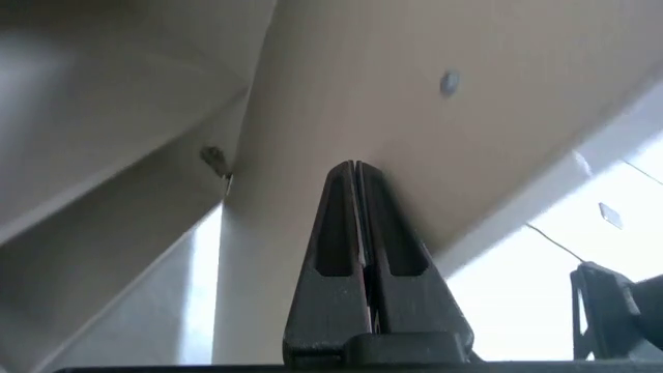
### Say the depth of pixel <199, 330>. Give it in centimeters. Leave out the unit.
65.7

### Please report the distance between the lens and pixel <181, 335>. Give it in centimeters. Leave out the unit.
64.3

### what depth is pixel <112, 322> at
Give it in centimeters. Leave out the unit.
61.2

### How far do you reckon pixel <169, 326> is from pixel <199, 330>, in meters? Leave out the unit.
0.055

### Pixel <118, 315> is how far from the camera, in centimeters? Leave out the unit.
62.3

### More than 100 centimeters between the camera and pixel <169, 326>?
nope

